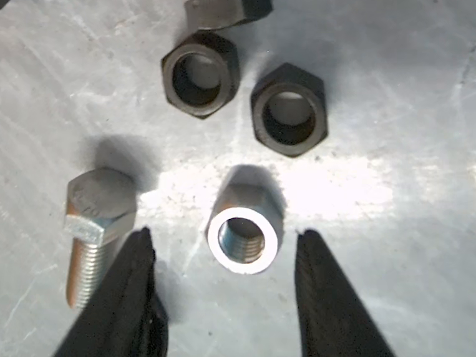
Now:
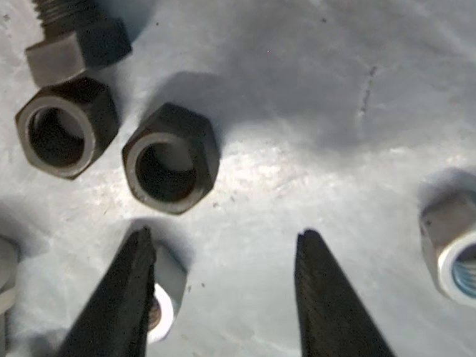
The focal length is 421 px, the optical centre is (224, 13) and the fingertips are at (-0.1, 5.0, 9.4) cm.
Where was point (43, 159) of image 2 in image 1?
[182, 98]
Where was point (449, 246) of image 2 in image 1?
out of view
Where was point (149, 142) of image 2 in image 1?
[275, 92]
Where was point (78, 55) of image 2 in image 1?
[239, 5]
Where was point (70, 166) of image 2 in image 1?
[205, 107]
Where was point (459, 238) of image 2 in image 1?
out of view
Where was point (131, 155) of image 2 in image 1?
[259, 102]
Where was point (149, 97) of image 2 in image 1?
[269, 57]
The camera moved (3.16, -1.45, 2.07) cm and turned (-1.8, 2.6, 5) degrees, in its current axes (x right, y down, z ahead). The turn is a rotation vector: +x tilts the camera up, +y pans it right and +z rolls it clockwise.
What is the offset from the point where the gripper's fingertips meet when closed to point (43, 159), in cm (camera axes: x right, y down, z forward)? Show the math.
Same point in image 1: (182, 98)
Lens distortion: small
With the camera's turn undone = (182, 98) rotated by (1.8, -2.6, -5) degrees = (170, 89)
Disparity in x = 170 - 43 = 127 px
Pixels from centre = 170 - 224 = -54 px
Depth = (focal length * move right - pixels from centre * move ahead) / disparity = (421 * 3.16 - (-54) * 2.07) / 127 = (1330.36 - (-111.78)) / 127 = 1442.14 / 127 = 11.4 cm
Right of the camera ≈ -4.8 cm
Down from the camera ≈ 3.7 cm
From the fingertips = (right, down, depth) - fingertips = (-4.8, 3.7, 11.4) - (-0.1, 5.0, 9.4) = (-4.7, -1.3, 2.0) cm
Between the fingers? no
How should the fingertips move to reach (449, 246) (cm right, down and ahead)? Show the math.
Same point in image 1: out of view, so can't triangulate
Depth ≈ 10.5 cm
Right of the camera ≈ 5.6 cm
Down from the camera ≈ 5.5 cm
From the fingertips = (right, down, depth) - fingertips = (5.6, 5.5, 10.5) - (-0.1, 5.0, 9.4) = (5.7, 0.5, 1.1) cm
Between the fingers? no
